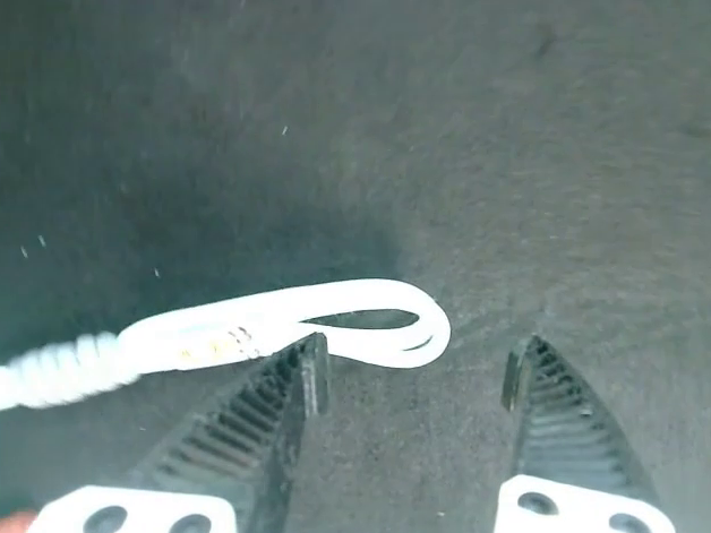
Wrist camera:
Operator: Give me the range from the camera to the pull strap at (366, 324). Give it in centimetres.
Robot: 16.1cm.
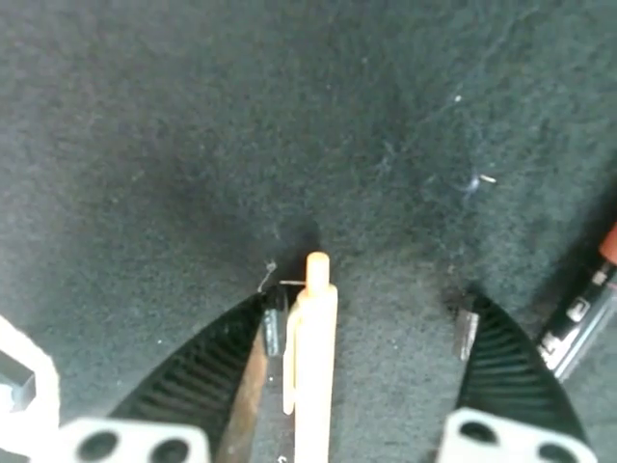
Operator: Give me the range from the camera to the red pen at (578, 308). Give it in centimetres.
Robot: 12.0cm.
